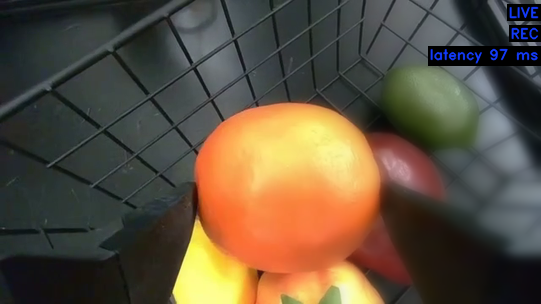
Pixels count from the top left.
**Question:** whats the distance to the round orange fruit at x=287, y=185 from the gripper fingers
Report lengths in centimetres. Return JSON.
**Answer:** {"result_cm": 3}

